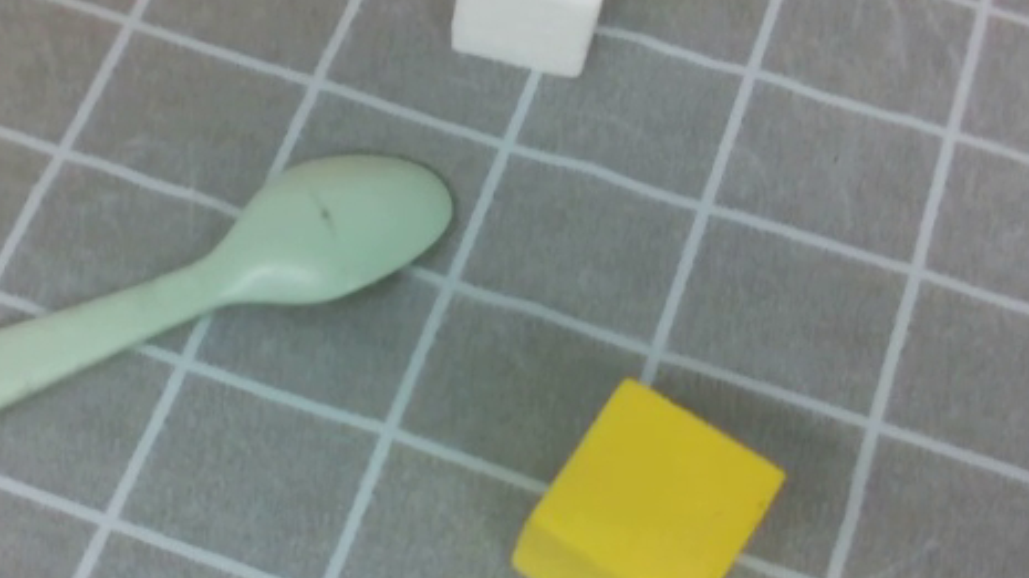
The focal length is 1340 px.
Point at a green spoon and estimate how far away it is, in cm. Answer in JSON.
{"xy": [333, 224], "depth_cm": 29.3}
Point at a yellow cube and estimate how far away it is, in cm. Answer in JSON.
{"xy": [638, 530], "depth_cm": 24.6}
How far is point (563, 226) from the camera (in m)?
0.31
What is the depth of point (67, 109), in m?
0.32
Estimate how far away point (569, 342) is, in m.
0.30
